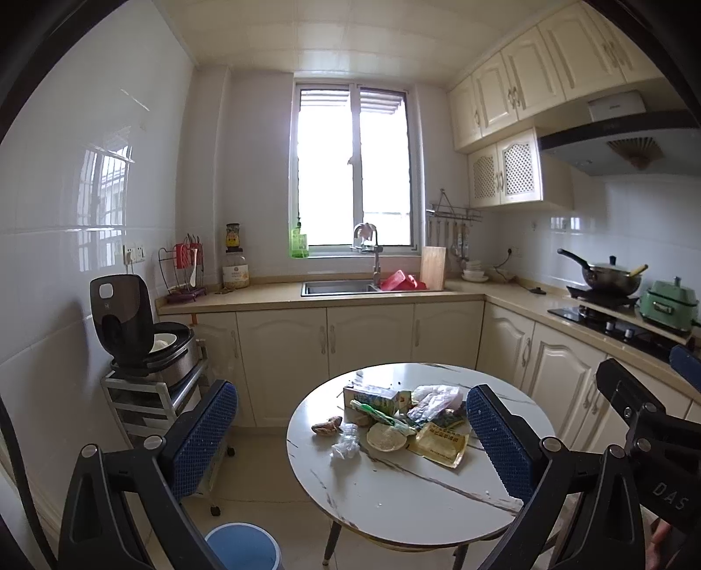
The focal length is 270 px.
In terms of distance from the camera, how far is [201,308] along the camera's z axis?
1.293 m

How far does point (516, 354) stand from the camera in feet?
4.026

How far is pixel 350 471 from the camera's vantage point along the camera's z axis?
441 mm

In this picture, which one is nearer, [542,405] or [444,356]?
[542,405]

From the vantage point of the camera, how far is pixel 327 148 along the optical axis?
1.858 metres

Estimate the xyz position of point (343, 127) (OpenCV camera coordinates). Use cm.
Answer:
(-7.7, -134.8, 184.7)

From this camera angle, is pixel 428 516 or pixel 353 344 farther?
pixel 353 344

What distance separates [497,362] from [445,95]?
82.29 inches

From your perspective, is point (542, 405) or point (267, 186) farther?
point (267, 186)

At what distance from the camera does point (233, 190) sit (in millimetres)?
1694

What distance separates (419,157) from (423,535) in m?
2.200

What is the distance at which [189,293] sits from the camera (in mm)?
1352

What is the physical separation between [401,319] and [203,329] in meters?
1.045

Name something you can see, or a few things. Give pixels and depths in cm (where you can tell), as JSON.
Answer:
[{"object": "clear plastic bag", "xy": [432, 397]}, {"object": "green-white carton", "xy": [370, 396], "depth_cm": 62.1}, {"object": "round white marble table", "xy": [394, 496], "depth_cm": 38.1}, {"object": "brown scrap", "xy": [327, 426], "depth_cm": 55.4}, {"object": "sink", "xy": [338, 287]}, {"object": "rice cooker", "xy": [145, 333], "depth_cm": 75.7}]

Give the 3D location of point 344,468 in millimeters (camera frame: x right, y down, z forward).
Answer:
(-17, 290, 445)

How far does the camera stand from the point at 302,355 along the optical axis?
1.437m

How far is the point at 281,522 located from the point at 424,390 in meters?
0.894

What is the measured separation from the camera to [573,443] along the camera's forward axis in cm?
78.3
